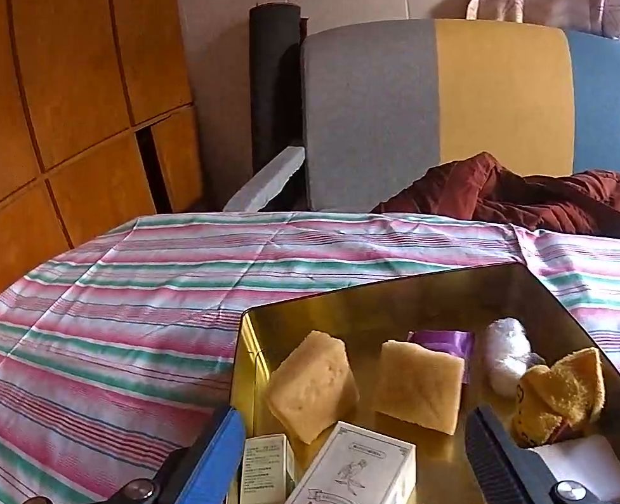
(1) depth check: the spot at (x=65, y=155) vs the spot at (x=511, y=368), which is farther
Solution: The spot at (x=65, y=155)
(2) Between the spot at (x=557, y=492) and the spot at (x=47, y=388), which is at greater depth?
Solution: The spot at (x=47, y=388)
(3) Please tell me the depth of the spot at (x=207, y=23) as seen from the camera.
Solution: About 1.261m
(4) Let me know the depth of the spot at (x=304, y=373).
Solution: About 0.265m
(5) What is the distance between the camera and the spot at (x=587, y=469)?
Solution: About 0.175m
